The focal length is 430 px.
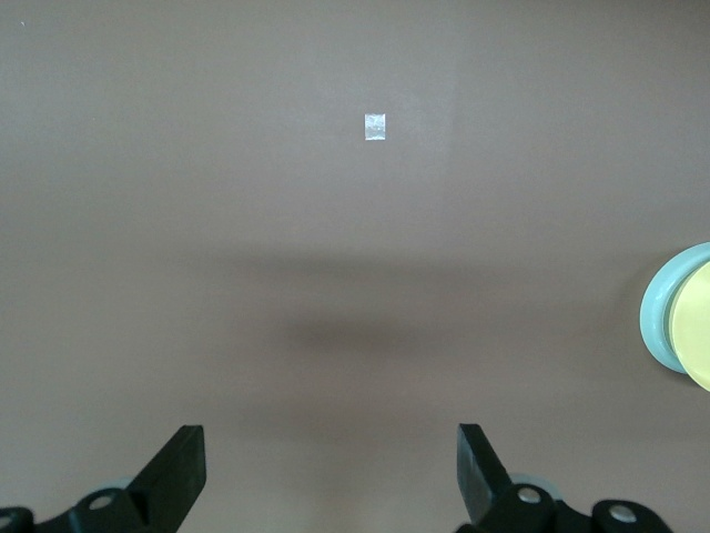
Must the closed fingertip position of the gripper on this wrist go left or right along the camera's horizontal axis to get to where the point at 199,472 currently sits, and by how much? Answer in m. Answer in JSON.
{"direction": "left", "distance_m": 0.044}

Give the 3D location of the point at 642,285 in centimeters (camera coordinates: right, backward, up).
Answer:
(36.5, -54.7, -1.9)

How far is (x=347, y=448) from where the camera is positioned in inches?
23.84

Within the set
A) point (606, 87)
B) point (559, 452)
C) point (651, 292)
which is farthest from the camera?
point (559, 452)

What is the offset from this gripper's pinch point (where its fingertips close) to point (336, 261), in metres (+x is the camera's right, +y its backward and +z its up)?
(-0.017, -0.385, 0.075)

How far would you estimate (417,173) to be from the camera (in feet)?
1.72

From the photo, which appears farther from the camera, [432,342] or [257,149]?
[432,342]

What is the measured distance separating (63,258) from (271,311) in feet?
0.92

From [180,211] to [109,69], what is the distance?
182 millimetres

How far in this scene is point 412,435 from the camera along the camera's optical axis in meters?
0.60

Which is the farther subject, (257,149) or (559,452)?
(559,452)

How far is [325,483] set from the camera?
61.9 cm

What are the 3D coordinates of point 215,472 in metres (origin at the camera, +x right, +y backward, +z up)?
(-0.208, -0.621, -0.292)

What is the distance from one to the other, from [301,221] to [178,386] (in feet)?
0.96

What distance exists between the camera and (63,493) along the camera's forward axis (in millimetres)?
639

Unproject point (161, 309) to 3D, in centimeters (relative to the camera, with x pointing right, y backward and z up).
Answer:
(-26.2, -57.0, -5.0)

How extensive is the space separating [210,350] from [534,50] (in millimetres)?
547

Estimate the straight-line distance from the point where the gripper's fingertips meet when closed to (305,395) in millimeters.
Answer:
445

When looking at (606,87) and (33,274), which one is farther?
(33,274)

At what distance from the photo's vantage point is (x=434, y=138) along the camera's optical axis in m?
0.51

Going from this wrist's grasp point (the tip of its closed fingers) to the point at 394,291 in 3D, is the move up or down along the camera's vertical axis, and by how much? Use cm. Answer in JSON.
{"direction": "up", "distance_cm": 3.6}

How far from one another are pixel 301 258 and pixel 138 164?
0.23 metres

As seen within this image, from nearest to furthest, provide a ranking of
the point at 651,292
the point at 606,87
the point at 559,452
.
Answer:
the point at 606,87 → the point at 651,292 → the point at 559,452

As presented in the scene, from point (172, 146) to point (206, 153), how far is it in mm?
43

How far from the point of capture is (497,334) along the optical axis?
565mm

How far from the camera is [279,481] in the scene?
62.1 cm

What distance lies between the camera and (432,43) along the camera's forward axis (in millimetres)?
490
